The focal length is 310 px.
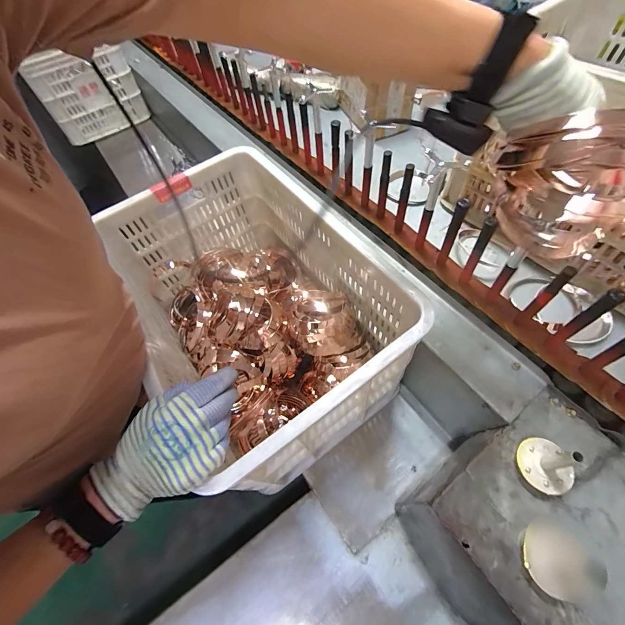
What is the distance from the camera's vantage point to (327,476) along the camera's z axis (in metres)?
0.581

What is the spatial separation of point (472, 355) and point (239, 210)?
55.9cm

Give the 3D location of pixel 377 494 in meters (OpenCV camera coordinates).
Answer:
(0.117, 0.324, 0.561)

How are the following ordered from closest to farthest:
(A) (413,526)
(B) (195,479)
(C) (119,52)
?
1. (B) (195,479)
2. (A) (413,526)
3. (C) (119,52)

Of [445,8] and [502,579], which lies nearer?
[445,8]

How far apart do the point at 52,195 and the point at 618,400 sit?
0.653m

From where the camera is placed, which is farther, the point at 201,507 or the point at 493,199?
the point at 201,507

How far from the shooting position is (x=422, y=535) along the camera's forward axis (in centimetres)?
46.5

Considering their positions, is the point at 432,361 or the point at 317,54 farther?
the point at 432,361

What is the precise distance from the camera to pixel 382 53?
0.899 ft

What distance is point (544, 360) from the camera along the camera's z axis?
1.513 feet

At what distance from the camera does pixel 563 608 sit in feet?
1.116

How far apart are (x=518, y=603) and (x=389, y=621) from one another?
0.214 meters

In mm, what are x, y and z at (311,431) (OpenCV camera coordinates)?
(-1, 170, 448)

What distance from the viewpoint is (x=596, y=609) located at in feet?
1.109

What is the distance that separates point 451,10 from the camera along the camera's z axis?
24.7 centimetres

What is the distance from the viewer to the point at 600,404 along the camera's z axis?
0.441 m

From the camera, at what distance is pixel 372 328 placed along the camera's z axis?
23.32 inches

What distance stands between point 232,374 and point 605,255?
0.588 metres

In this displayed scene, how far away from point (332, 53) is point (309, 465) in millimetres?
585

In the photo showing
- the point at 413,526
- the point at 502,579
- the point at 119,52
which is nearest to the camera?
the point at 502,579

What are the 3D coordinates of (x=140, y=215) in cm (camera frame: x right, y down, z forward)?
(-31.8, -17.9, 58.3)

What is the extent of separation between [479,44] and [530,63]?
0.146ft
